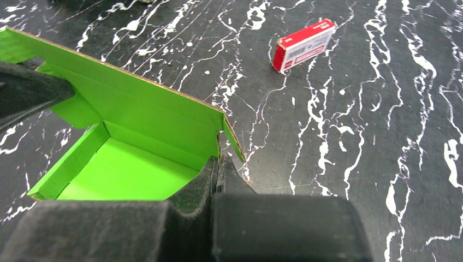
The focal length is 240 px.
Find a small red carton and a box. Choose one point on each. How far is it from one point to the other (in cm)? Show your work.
Small red carton: at (304, 43), depth ≈ 25.1 cm
Box: at (143, 149), depth ≈ 22.2 cm
Offset in the image plane ≈ 19.5 cm
Depth offset = 25.1 - 22.2 = 2.9 cm
Distance = sqrt(offset in the image plane^2 + depth offset^2) = sqrt(19.5^2 + 2.9^2) = 19.7 cm
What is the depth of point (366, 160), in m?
0.234
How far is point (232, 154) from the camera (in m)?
0.231
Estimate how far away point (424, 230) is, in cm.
20.7
